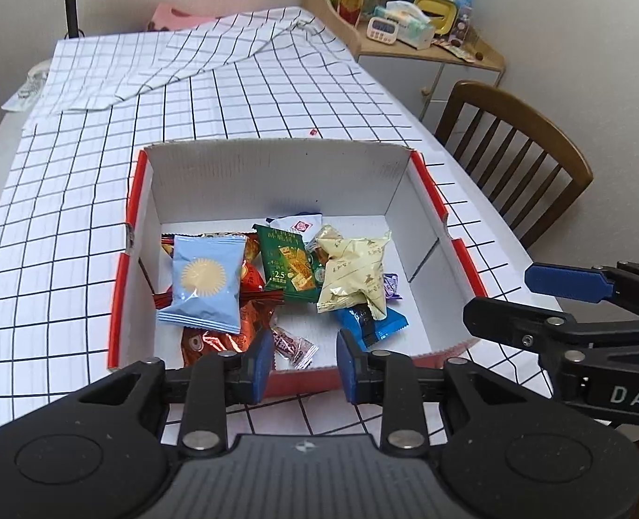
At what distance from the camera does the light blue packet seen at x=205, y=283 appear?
Roughly 25.5 cm.

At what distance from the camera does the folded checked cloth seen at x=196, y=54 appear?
Roughly 62.8 cm.

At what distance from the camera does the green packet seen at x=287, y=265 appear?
Roughly 31.9 cm.

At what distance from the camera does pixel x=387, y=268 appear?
Roughly 40.0 cm.

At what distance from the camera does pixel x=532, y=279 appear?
Roughly 17.6 cm.

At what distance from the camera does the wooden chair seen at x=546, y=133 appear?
Roughly 75.7 cm.

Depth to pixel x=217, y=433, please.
Roughly 6.2 cm.

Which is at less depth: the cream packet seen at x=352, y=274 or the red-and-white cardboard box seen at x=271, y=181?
The cream packet.

